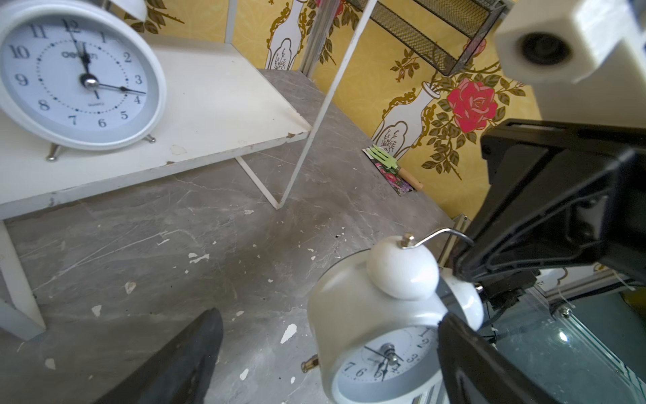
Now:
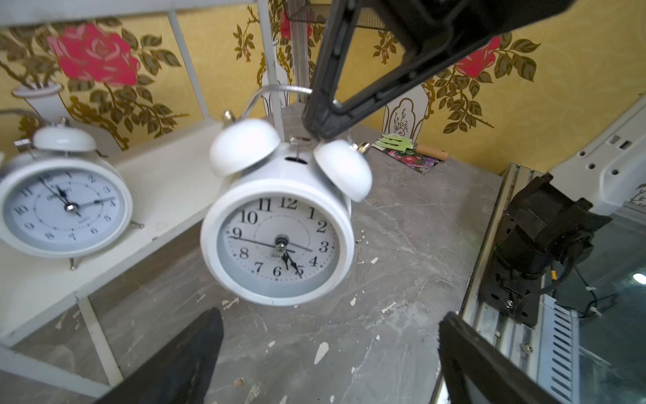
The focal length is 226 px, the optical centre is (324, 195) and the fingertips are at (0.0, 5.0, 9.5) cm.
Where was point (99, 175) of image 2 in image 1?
[142, 58]
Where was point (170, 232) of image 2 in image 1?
[188, 162]
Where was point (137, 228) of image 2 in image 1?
[147, 141]
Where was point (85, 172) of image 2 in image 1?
[125, 44]
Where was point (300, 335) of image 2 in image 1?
[270, 311]
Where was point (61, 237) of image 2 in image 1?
[57, 113]
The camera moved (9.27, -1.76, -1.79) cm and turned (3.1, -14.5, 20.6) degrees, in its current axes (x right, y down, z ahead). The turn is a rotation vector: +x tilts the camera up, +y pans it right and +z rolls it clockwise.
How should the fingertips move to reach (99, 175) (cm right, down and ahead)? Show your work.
Match in image 1: (142, 58)
Lens distortion: small
With the camera's turn undone = (142, 58) rotated by (-3.1, 14.5, -20.6) degrees = (197, 144)
Shift in x = 197 - 99 = 98 px
Pixels from centre = 197 - 324 = -127 px
Depth = (focal length · move right - pixels from centre · move ahead) / shift = (226 · 9.27 - (-127) · (-1.79)) / 98 = (2095.02 - 227.33) / 98 = 1867.69 / 98 = 19.1 cm
Right of the camera = (x - centre x) · depth / focal length = (99 - 324) · 19.1 / 226 = -19.0 cm
Down from the camera = (y - centre y) · depth / focal length = (175 - 195) · 19.1 / 226 = -1.7 cm
Offset = (right, down, depth) - fingertips = (-19.0, -1.7, 19.1) - (0.0, 5.0, 9.5) = (-19.0, -6.7, 9.6) cm
Would the fingertips close on that exact spot? no
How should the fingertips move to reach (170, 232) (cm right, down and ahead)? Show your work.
Match in image 1: (188, 162)
Lens distortion: small
With the camera's turn undone = (188, 162) rotated by (-3.1, 14.5, -20.6) degrees = (256, 212)
Shift in x = 256 - 170 = 86 px
Pixels from centre = 256 - 324 = -68 px
Depth = (focal length · move right - pixels from centre · move ahead) / shift = (226 · 9.27 - (-68) · (-1.79)) / 86 = (2095.02 - 121.72) / 86 = 1973.3 / 86 = 22.9 cm
Right of the camera ≈ -15.7 cm
Down from the camera ≈ 3.5 cm
Offset = (right, down, depth) - fingertips = (-15.7, 3.5, 22.9) - (0.0, 5.0, 9.5) = (-15.7, -1.5, 13.4) cm
Would the fingertips close on that exact spot? no
